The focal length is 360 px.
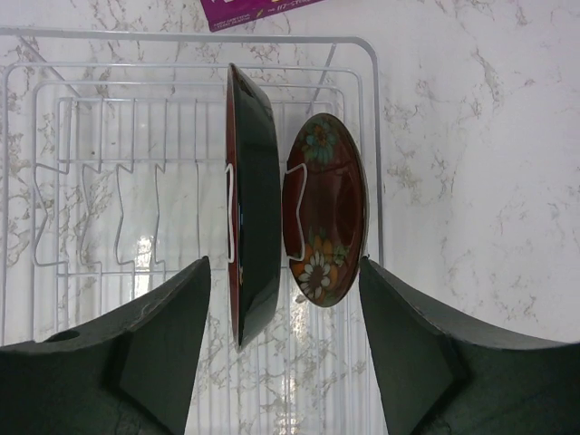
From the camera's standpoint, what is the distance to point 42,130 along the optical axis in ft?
1.187

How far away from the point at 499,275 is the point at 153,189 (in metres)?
0.394

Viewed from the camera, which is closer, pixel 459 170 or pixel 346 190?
pixel 346 190

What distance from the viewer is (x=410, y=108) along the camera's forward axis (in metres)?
0.398

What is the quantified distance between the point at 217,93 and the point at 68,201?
19.1 centimetres

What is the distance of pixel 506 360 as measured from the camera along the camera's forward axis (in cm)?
4.9

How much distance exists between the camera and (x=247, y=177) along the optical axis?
178 mm

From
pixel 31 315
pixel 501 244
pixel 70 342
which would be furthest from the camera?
pixel 501 244

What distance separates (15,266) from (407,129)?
0.438 m

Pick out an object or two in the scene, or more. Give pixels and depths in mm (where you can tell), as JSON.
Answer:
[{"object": "purple card", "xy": [254, 9]}, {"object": "small floral plate", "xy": [327, 217]}, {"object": "see-through dish rack", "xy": [109, 181]}, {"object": "large dark red-rimmed plate", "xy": [254, 208], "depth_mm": 179}]

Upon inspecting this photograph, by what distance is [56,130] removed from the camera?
1.186ft

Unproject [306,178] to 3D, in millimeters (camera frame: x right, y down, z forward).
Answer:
(15, -34, 298)

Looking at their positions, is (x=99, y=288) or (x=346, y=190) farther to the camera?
(x=99, y=288)

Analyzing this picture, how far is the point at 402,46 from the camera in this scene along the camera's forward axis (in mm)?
400

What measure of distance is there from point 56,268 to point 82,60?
0.717 ft

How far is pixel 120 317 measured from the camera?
0.087 meters

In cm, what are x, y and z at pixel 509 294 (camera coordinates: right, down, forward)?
(25.2, 8.6, 40.0)

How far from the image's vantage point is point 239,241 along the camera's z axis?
17.6 centimetres
